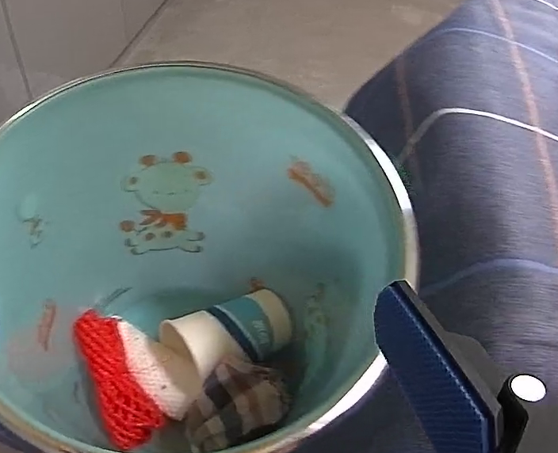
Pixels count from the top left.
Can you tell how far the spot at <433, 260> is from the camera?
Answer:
0.219 m
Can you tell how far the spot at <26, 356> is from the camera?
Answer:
0.256 m
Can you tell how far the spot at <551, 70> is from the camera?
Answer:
0.287 m
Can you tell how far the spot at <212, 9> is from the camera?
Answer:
1.395 m
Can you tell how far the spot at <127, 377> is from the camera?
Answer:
0.337 m
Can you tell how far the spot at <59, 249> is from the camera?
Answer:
0.303 m
